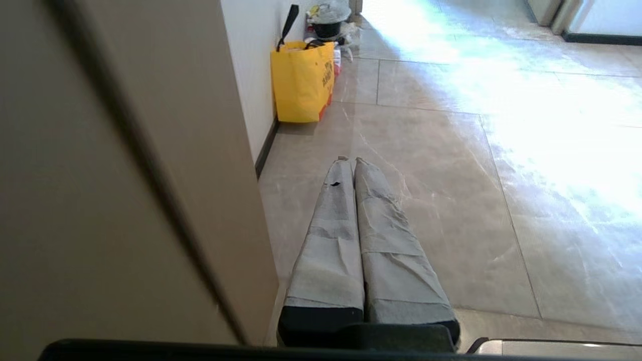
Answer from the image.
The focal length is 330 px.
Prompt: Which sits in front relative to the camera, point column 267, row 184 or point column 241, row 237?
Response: Point column 241, row 237

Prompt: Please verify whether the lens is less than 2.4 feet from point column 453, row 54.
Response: No

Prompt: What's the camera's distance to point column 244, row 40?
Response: About 2.8 feet

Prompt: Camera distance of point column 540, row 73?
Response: About 5.0 feet

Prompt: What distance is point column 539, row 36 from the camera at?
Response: About 6.0 feet

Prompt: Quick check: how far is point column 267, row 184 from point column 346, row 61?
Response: About 2.9 feet

